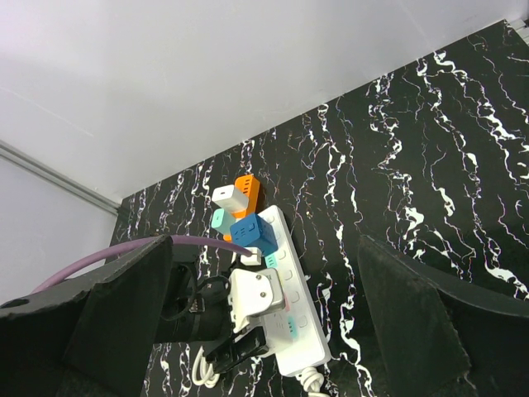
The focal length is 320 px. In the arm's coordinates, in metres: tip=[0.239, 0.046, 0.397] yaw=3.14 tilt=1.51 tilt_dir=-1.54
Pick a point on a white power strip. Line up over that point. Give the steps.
White power strip: at (296, 339)
Spot straight below the gripper: (428, 365)
Error right in the picture ≈ -0.172 m
Error up in the picture ≈ 0.050 m
Picture right, in the arm's axes = (cos(yaw), sin(yaw)) = (cos(3.14), sin(3.14)) = (-1.000, 0.002)
Picture up, in the arm's axes = (-sin(yaw), cos(yaw)) = (-0.002, -1.000)
Move = error right * picture right + error up * picture up = -0.172 * (-1.000, 0.002) + 0.050 * (-0.002, -1.000) = (0.172, -0.050) m
Target = tip + move = (0.239, 0.046) + (0.172, -0.050) = (0.411, -0.004) m
Distance to move = sqrt(0.172^2 + (-0.050)^2) = 0.179 m
Lined up already (within 0.02 m)? 0.179 >= 0.02, so no
